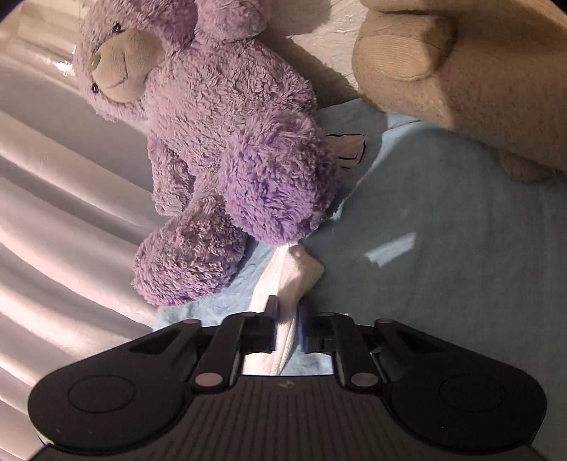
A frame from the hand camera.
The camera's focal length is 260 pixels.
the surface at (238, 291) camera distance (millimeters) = 238
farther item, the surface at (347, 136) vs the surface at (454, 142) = surface at (347, 136)
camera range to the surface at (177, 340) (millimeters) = 74
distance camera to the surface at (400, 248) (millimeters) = 130
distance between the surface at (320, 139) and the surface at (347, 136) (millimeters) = 77
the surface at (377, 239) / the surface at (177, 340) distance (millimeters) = 115
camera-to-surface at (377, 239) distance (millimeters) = 144
